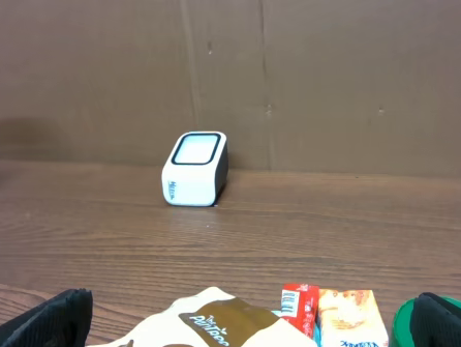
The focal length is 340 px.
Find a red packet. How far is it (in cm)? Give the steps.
Pixel: (300, 298)
Opposite edges: (281, 307), (316, 312)
Size in pixels = √((316 − 281)² + (312 − 307)²) = 35 px
Real size ≈ 3.0 cm
Depth = focal length × real size / size in pixels = 340 × 3.0 / 35 = 29.1 cm
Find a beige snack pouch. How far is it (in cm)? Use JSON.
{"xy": [215, 335], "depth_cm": 27.0}
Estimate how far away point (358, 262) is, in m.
0.389
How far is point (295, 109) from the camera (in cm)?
59.5
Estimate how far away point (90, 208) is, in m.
0.565
